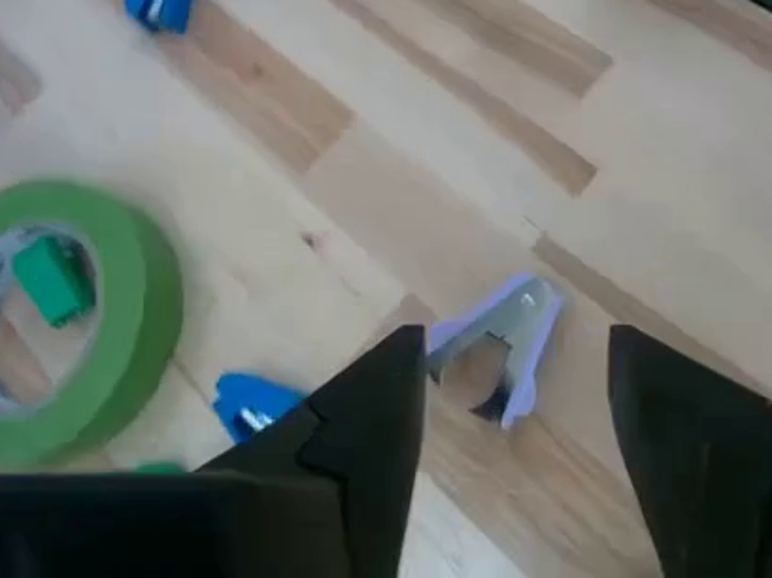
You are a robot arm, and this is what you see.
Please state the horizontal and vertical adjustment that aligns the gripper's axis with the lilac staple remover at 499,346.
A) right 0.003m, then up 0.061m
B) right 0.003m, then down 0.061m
B
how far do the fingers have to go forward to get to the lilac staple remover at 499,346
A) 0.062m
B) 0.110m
B
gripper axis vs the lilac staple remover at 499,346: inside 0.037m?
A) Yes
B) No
B
